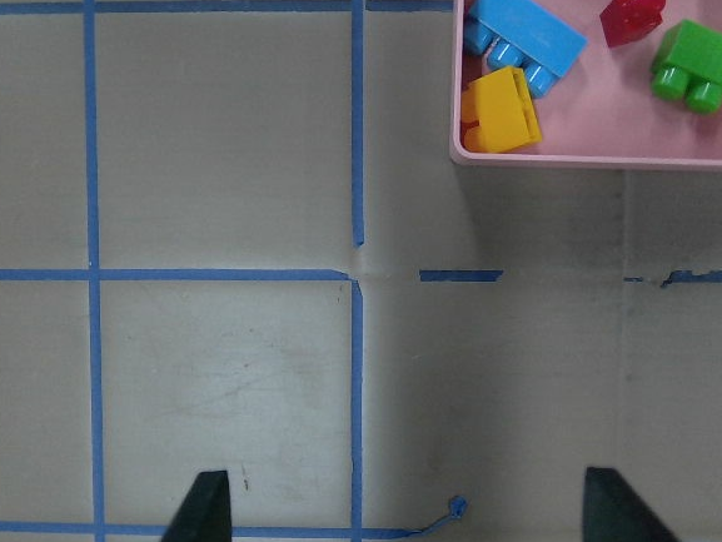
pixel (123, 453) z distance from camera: 0.54 m
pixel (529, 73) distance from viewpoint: 0.48 m
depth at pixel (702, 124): 0.50 m
